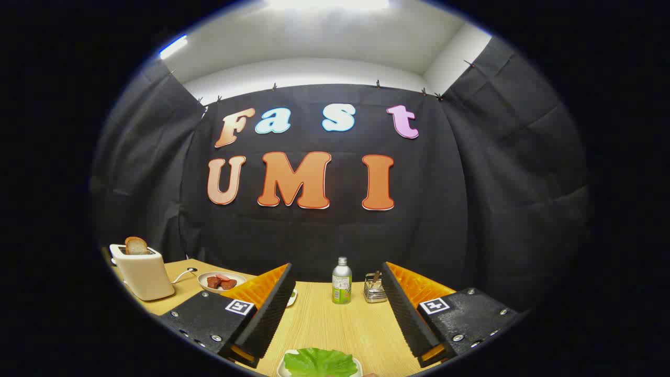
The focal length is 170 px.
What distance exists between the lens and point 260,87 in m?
1.054

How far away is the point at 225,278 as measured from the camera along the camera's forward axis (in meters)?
0.477

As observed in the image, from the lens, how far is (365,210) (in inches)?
31.52

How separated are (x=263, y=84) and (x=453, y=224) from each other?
180.1 cm

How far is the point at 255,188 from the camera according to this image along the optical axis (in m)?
0.826

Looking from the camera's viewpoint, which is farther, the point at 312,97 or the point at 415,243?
the point at 312,97

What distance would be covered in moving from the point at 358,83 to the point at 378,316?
1.558 metres

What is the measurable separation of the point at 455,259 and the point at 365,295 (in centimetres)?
52.0

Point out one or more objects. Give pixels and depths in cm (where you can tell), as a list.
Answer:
- leafy greens (320, 362)
- wooden table (335, 324)
- white tray (286, 362)
- small bottle (342, 281): 43.6 cm
- metal holder (375, 289): 44.5 cm
- toaster (142, 272)

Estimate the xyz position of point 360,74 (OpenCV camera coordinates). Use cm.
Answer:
(17.2, -118.5, 110.6)

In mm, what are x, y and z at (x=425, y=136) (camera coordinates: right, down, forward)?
(510, -403, 881)

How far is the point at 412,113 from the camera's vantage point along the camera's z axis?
0.914 meters

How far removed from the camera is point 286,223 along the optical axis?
790mm

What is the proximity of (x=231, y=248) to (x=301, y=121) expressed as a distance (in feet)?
3.066

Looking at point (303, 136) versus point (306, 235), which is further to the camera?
point (303, 136)

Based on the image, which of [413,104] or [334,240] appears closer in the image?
[334,240]

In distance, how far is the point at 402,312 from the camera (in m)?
0.074

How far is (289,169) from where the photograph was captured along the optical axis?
836 mm
